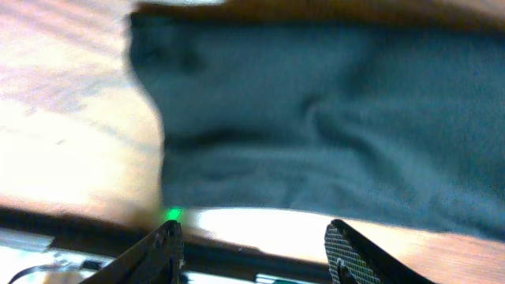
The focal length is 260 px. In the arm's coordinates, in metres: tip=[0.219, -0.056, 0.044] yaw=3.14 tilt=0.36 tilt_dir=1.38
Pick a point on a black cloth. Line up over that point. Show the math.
Black cloth: pixel (334, 118)
Where the gripper would land: (261, 128)
Offset right in the image: about 0.036 m
Offset up in the image: about 0.009 m
Image right, in the arm's axes = (cos(yaw), sin(yaw)) = (cos(3.14), sin(3.14)) = (-1.000, 0.002)
Image up, in the arm's axes = (-sin(yaw), cos(yaw)) = (-0.002, -1.000)
Move = offset right * image right + offset up * image up = 0.036 * (-1.000, 0.002) + 0.009 * (-0.002, -1.000) = (-0.036, -0.009) m
Goal = tip + move = (0.219, -0.056) + (-0.036, -0.009) = (0.183, -0.065) m
Length of the move = sqrt((-0.036)^2 + (-0.009)^2) = 0.037 m
Lined up already (within 0.02 m)? 0.037 >= 0.02, so no
